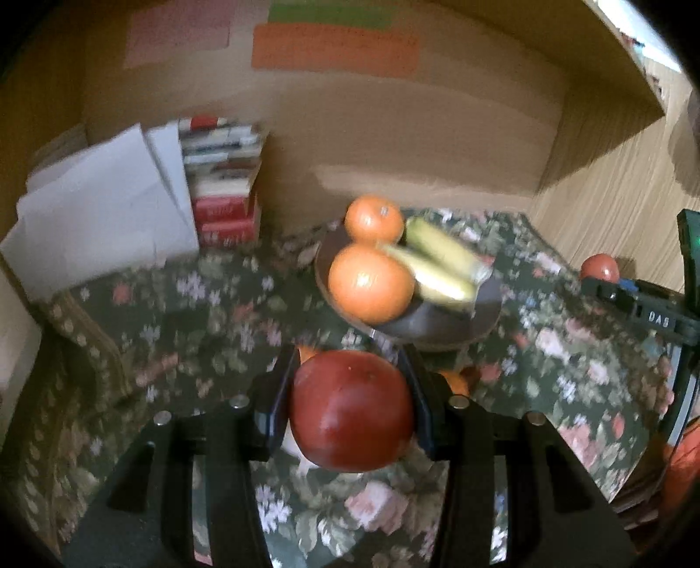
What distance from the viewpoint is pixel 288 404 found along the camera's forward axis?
8.6cm

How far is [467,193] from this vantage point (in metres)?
0.41

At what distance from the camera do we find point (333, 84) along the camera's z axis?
0.26m

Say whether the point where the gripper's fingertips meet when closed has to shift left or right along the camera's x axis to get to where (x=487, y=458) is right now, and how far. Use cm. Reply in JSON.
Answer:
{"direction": "right", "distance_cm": 3.5}

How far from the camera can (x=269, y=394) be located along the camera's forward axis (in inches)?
3.12

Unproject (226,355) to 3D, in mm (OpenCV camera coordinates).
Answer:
(-96, 57, 189)

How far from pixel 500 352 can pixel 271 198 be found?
336 mm

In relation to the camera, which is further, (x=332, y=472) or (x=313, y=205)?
(x=313, y=205)

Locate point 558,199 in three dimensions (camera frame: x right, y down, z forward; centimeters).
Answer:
(39.2, -15.7, 37.5)

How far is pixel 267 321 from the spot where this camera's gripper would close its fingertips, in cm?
11.2

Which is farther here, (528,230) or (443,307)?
(528,230)

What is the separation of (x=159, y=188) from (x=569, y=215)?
1.952 ft

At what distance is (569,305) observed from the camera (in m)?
0.28

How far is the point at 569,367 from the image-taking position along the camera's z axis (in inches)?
7.81

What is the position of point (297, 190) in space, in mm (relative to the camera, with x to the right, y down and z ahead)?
(-72, -127, 352)

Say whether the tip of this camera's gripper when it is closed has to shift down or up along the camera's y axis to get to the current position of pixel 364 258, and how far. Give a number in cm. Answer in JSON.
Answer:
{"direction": "up", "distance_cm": 5.2}

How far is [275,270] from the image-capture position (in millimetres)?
244

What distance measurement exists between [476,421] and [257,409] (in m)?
0.07

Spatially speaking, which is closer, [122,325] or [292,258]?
[122,325]

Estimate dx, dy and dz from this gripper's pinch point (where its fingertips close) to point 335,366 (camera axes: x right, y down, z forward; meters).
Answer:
(-0.005, -0.007, -0.043)

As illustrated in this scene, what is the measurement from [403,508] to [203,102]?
423mm

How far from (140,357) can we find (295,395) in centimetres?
17.6

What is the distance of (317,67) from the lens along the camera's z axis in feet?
0.79

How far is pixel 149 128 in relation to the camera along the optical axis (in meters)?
0.23

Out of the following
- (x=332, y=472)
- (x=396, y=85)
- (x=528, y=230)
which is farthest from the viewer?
(x=528, y=230)

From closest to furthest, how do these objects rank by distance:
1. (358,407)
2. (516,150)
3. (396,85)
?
(358,407)
(396,85)
(516,150)

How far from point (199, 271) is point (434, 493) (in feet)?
0.82
